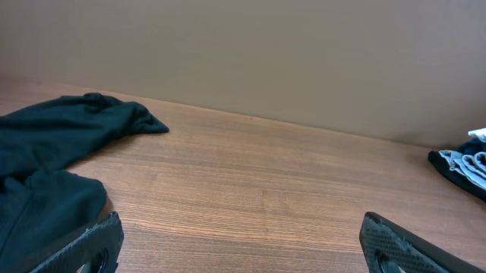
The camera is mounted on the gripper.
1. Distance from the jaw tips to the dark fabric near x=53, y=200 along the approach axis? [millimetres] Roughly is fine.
137
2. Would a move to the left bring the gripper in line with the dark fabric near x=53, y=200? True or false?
True.
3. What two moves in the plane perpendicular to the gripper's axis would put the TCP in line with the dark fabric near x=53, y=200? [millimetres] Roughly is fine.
207 left; 108 down
